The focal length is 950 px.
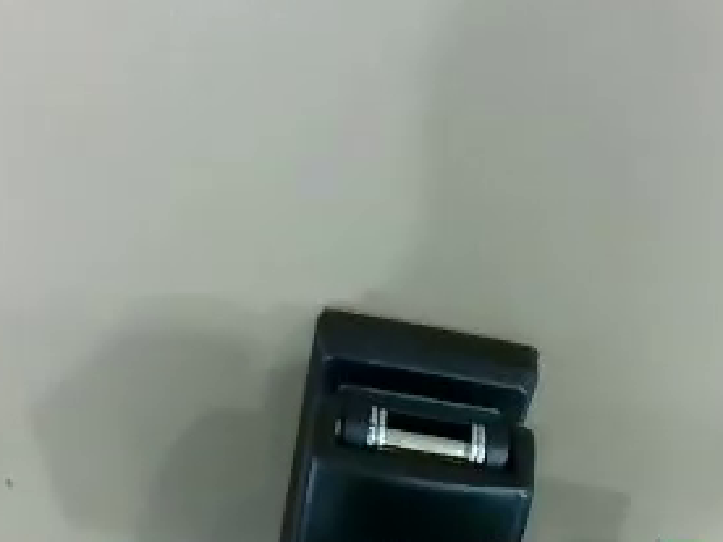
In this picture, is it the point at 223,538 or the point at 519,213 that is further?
the point at 223,538

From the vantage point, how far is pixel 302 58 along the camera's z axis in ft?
0.389

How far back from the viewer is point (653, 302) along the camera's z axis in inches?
5.22

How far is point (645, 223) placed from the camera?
126mm

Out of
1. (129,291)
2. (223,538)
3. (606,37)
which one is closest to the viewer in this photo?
(606,37)

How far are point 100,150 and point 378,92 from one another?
39 mm

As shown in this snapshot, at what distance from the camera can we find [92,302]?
138 mm

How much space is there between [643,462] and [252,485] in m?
0.064

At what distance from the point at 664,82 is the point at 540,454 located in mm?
62

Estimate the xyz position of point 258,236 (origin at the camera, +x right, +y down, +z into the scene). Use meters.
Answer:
(-0.014, -0.005, 0.131)

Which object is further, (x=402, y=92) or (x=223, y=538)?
(x=223, y=538)

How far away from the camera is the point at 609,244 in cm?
12.8

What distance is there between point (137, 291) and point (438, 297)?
4.4cm

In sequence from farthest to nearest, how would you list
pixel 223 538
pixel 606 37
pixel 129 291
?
1. pixel 223 538
2. pixel 129 291
3. pixel 606 37

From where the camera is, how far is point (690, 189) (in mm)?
124

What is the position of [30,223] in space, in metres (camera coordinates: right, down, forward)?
(-0.048, -0.007, 0.132)

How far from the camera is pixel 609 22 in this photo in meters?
0.114

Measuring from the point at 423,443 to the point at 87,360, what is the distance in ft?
0.191

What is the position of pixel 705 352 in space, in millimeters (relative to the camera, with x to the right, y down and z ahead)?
(52, 12, 136)

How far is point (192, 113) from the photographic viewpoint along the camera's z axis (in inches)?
4.84

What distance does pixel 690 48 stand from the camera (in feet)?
0.375
